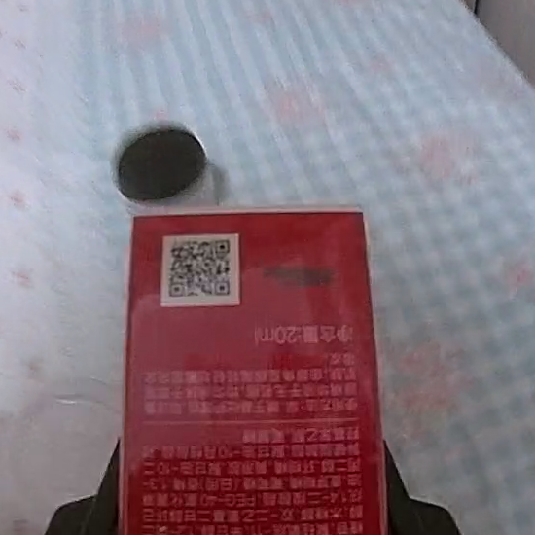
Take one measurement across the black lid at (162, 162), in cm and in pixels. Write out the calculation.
True size ≈ 5.3 cm
Opposite edges: (116, 179), (202, 148)
Apparent size = sqrt((202 - 116)^2 + (179 - 148)^2) = 91 px
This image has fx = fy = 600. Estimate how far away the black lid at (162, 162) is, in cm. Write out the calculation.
Distance from the camera = focal length * true size / apparent size = 600 * 5.3 / 91 = 34.9 cm
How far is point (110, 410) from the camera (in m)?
0.31
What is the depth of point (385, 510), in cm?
8.8
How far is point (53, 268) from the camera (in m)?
0.35
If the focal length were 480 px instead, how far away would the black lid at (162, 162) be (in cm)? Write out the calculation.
Distance from the camera = focal length * true size / apparent size = 480 * 5.3 / 91 = 28.0 cm
